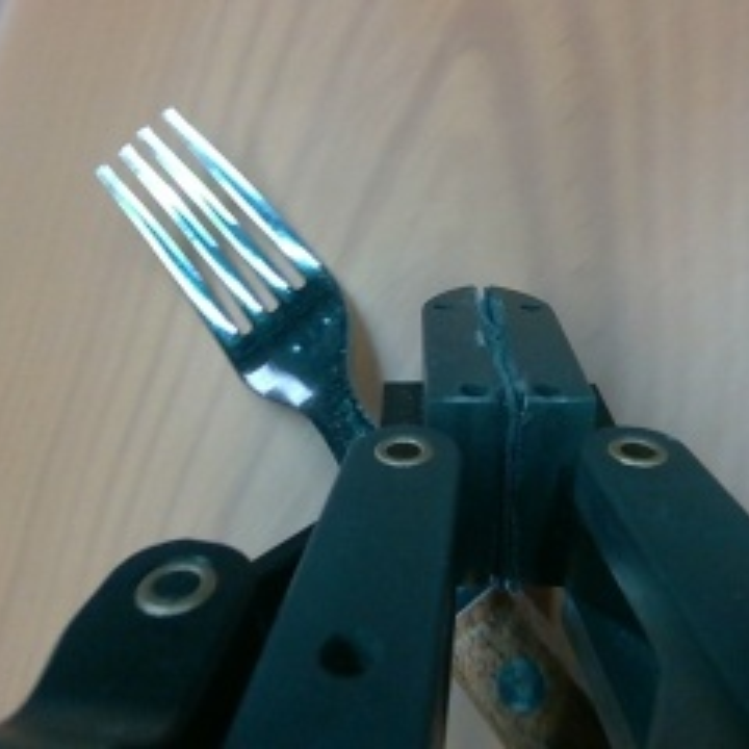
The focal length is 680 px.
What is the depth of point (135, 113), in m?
0.150
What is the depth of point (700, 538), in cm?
6.3
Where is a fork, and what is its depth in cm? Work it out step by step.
Location: (279, 323)
Opposite edges: (204, 320), (308, 245)
Apparent span = sqrt((308 - 204)**2 + (320 - 245)**2) = 128 px
Physical span ~ 2.5 cm
Depth = focal length * physical span / apparent span = 680 * 2.5 / 128 = 13.3 cm
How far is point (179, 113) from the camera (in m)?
0.146
